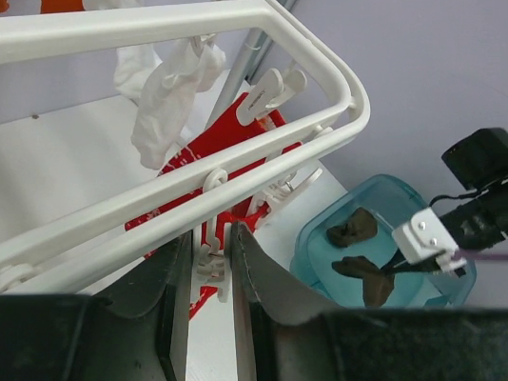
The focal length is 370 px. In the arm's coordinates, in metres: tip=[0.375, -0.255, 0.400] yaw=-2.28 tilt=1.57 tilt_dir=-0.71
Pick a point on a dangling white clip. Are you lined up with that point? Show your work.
Dangling white clip: at (213, 268)
Spot straight below the gripper: (210, 232)
Offset right in the image ≈ 0.002 m
Offset up in the image ≈ -0.013 m
Image right, in the arm's axes = (cos(yaw), sin(yaw)) = (cos(-2.28), sin(-2.28)) = (-0.651, -0.759)
Image up, in the arm's axes = (-sin(yaw), cos(yaw)) = (0.759, -0.651)
Move = offset right * image right + offset up * image up = 0.002 * (-0.651, -0.759) + (-0.013) * (0.759, -0.651) = (-0.011, 0.007) m
New position = tip + move = (0.375, -0.255) + (-0.011, 0.007) = (0.364, -0.248) m
Length of the move = sqrt((-0.011)^2 + 0.007^2) = 0.013 m
Lined up (within 0.02 m)? 0.013 < 0.02, so yes
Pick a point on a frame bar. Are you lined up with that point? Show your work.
Frame bar: at (185, 179)
Spot straight below the gripper: (210, 232)
Offset right in the image ≈ -0.017 m
Offset up in the image ≈ 0.003 m
Image right, in the arm's axes = (cos(yaw), sin(yaw)) = (cos(-2.28), sin(-2.28)) = (-0.651, -0.759)
Image up, in the arm's axes = (-sin(yaw), cos(yaw)) = (0.759, -0.651)
Move = offset right * image right + offset up * image up = -0.017 * (-0.651, -0.759) + 0.003 * (0.759, -0.651) = (0.013, 0.011) m
New position = tip + move = (0.375, -0.255) + (0.013, 0.011) = (0.388, -0.244) m
Length of the move = sqrt(0.013^2 + 0.011^2) = 0.017 m
Lined up (within 0.02 m)? 0.017 < 0.02, so yes
